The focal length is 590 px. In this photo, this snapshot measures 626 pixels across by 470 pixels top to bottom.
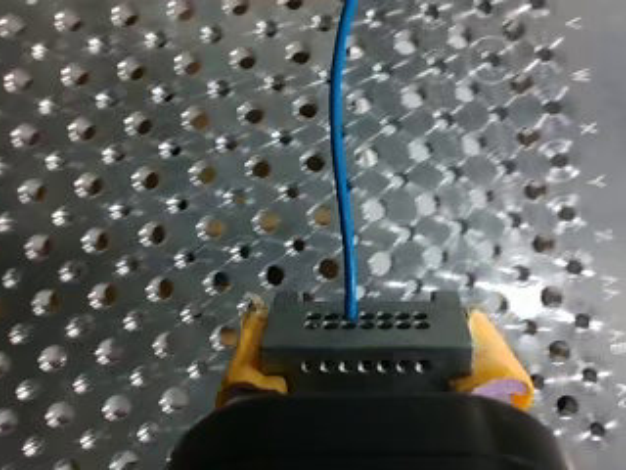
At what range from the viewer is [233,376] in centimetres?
11.9

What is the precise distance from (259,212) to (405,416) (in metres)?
0.141

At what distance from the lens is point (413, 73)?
0.217 meters

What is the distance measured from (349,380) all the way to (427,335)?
18 mm

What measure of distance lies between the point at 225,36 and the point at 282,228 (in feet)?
0.238

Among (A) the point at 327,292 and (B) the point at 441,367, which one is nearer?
(B) the point at 441,367

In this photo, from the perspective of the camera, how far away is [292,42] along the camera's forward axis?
0.219 meters

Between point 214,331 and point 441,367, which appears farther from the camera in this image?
point 214,331

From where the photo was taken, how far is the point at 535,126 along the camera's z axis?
21.5 centimetres

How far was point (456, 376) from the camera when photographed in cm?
11.6

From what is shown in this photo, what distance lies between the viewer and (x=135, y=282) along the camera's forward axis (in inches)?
8.47

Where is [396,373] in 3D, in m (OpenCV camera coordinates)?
(0.017, 0.028, 0.117)

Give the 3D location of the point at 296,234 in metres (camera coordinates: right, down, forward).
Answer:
(-0.006, 0.000, 0.215)

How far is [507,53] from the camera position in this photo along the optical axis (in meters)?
0.217

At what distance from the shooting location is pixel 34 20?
0.728 ft

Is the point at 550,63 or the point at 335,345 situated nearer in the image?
the point at 335,345

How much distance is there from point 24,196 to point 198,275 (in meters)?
0.067

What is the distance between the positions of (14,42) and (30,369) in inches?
4.58

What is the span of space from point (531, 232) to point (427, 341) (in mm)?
114

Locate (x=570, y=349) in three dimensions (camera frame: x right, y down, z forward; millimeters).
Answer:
(94, 42, 209)

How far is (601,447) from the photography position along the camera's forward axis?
0.207m
